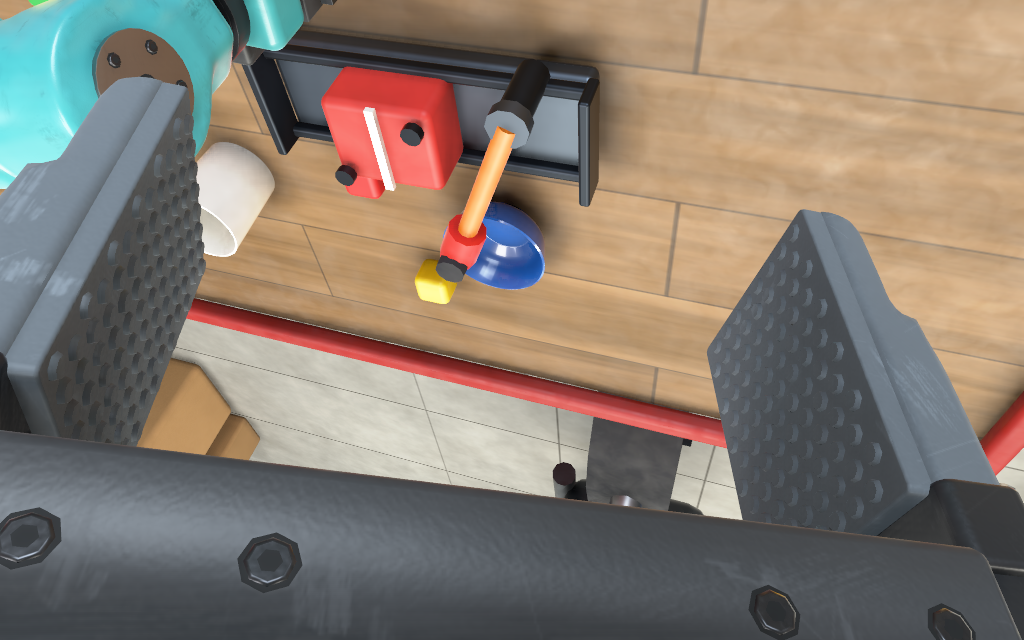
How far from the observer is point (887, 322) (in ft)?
0.357

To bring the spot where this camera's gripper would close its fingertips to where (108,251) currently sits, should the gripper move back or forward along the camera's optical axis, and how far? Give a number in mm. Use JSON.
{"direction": "back", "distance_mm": 43}

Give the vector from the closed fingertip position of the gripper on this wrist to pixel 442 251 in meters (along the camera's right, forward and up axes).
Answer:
(-0.060, 0.573, 0.049)

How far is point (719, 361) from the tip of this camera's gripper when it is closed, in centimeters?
5.0

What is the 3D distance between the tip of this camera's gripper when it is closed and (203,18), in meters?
0.315

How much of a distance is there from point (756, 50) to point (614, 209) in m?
0.215

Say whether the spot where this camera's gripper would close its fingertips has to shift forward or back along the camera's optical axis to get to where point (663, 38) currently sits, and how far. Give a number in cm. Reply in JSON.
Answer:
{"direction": "forward", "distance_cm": 45.2}

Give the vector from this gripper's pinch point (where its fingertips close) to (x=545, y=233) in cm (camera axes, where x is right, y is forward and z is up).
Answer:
(3.9, 67.2, 7.7)

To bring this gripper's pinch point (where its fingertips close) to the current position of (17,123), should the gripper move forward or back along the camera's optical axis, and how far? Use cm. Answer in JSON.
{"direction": "forward", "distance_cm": 20.0}

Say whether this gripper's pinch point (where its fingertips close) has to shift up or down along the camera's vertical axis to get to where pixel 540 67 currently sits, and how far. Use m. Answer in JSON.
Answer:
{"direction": "up", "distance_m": 0.184}

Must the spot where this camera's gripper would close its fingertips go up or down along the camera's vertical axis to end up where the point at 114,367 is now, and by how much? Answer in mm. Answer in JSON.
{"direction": "down", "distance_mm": 20}

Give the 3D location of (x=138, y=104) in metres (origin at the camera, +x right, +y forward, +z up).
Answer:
(-0.050, 0.102, 0.029)

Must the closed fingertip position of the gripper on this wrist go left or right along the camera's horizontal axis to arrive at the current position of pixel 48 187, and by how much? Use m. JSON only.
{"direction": "left", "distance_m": 0.050}

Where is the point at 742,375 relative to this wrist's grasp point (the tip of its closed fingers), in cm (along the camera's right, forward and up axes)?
(4.4, 0.3, -2.3)

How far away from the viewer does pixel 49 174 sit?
0.091m

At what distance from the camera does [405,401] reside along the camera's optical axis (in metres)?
3.322

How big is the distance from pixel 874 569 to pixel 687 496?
3274mm

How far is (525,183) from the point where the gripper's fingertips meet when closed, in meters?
0.634

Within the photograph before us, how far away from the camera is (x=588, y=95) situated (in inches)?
23.04

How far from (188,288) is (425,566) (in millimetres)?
80
